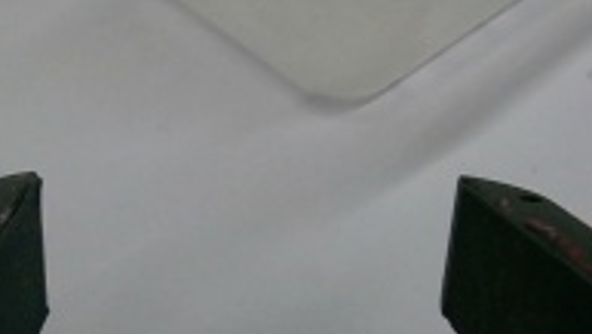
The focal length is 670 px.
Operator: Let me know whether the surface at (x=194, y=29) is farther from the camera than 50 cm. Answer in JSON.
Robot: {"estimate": false}
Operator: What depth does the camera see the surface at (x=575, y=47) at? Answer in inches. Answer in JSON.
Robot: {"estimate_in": 10.4}
